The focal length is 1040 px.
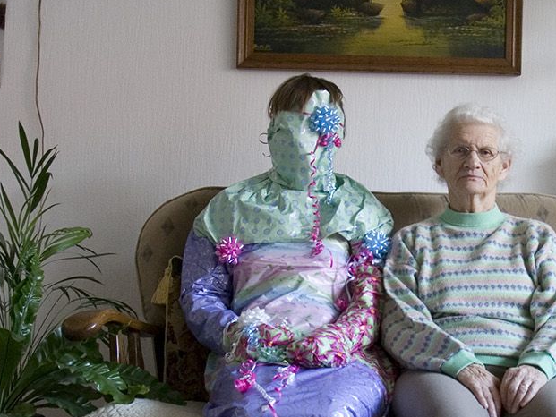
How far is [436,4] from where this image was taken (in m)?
3.12

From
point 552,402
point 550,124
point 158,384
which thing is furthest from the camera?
point 550,124

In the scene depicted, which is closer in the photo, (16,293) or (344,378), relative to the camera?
(344,378)

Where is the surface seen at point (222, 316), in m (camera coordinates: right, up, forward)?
(-0.13, -0.25, 2.43)

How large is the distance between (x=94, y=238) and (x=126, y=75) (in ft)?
1.62

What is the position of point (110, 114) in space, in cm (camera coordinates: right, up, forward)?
(-49, 27, 323)

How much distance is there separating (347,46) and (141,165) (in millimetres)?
710

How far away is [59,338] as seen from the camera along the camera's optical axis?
2553 millimetres

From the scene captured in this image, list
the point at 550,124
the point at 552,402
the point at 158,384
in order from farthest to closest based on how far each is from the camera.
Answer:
the point at 550,124
the point at 158,384
the point at 552,402

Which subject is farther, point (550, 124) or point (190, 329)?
point (550, 124)

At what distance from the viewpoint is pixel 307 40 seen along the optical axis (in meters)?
3.15

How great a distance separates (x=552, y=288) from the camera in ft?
7.86

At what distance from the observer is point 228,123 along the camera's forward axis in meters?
3.19

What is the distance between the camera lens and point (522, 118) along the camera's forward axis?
310 cm

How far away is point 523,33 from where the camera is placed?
3.11 metres

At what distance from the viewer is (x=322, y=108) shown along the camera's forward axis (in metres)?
2.57

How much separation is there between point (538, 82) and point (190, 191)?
3.54ft

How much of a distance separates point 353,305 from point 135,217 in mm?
999

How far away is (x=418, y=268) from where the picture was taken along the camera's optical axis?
248 cm

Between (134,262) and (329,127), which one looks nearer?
(329,127)

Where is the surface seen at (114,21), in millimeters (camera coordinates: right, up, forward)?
(-475, 550, 3242)

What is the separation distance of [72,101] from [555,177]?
146 cm

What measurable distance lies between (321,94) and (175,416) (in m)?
0.86
